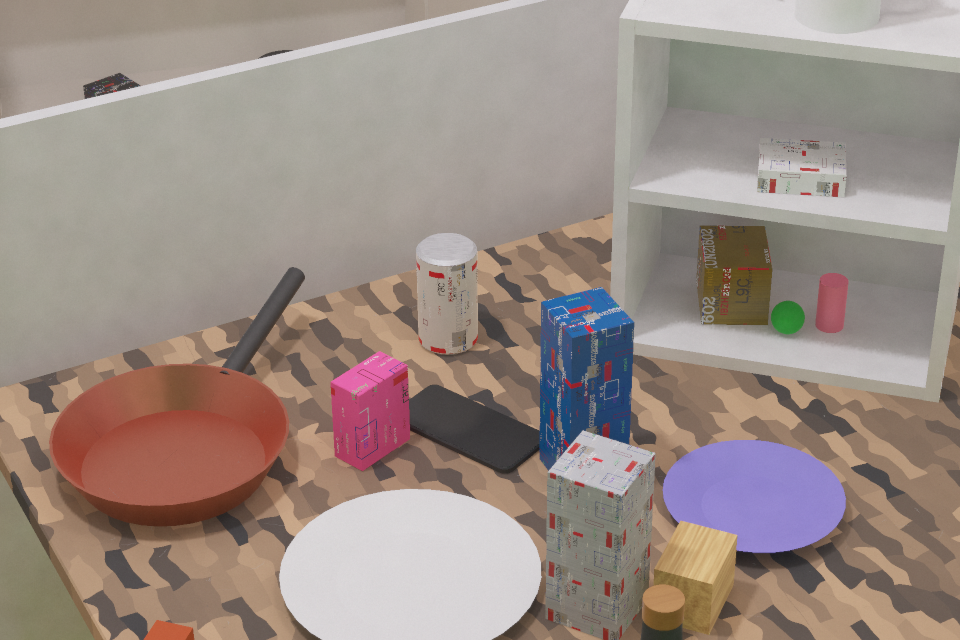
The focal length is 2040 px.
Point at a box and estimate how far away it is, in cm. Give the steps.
Pixel: (598, 535)
Edge pixels: (547, 533), (650, 538)
Size in pixels = √((650 − 547)² + (538 − 533)²) = 103 px
Real size ≈ 9.7 cm
Distance from the camera = focal length × real size / size in pixels = 2040 × 9.7 / 103 = 192.1 cm
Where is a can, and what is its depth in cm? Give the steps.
Pixel: (447, 293)
Edge pixels: (445, 233), (449, 354)
Size in pixels = √((449 − 445)² + (354 − 233)²) = 121 px
Real size ≈ 13.3 cm
Distance from the camera = focal length × real size / size in pixels = 2040 × 13.3 / 121 = 224.2 cm
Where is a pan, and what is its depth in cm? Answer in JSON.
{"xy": [177, 433], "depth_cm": 211.5}
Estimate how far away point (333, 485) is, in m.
2.046
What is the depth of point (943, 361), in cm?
212.9
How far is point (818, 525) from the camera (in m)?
1.967
